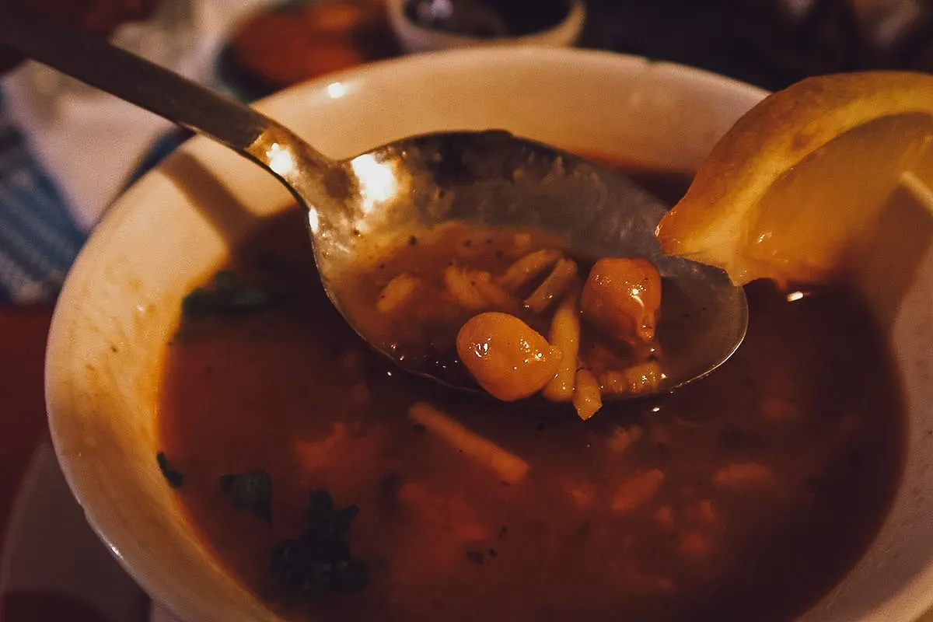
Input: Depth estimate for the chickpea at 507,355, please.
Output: 0.152 metres.
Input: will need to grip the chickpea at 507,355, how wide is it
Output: 0.010 metres.
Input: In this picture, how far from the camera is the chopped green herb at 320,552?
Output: 0.146 metres.
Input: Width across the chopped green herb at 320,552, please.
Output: 0.012 metres.
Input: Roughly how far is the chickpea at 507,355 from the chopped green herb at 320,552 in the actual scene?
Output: 0.033 metres.
